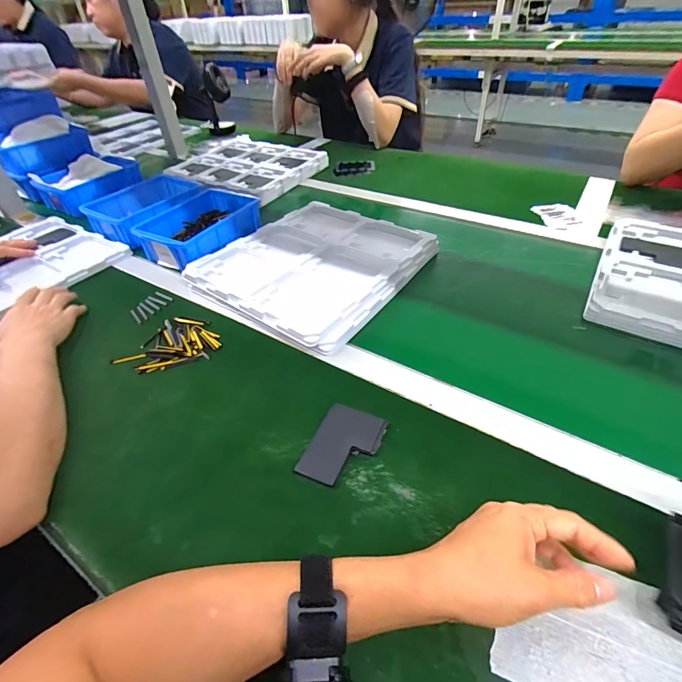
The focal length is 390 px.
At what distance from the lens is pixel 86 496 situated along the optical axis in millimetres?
347

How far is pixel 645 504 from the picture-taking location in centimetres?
33.5

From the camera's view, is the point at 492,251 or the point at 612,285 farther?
the point at 492,251

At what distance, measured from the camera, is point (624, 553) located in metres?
0.26

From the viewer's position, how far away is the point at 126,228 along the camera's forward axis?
66.4 centimetres

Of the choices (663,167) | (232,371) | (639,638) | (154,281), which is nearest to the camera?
(639,638)

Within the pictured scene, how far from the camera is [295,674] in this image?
0.23 metres

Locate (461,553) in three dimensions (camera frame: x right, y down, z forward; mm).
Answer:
(76, 134, 245)

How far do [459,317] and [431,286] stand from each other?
71 mm

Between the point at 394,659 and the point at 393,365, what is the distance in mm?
285

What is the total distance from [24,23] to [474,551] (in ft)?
6.59

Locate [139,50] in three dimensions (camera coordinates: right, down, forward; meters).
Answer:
(-0.457, -0.657, 0.880)

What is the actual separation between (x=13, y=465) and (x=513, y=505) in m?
0.38

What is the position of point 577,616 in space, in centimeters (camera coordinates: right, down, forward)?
(17.2, 20.0, 28.3)

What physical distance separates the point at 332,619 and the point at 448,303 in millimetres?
429

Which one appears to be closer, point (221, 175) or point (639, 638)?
point (639, 638)

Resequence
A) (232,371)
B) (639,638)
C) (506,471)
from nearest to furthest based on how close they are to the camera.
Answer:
1. (639,638)
2. (506,471)
3. (232,371)

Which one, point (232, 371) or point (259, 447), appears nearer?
point (259, 447)

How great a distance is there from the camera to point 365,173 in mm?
926

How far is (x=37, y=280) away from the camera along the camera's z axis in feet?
2.06

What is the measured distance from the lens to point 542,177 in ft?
2.64

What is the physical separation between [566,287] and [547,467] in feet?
1.01

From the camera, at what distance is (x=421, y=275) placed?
0.61 m
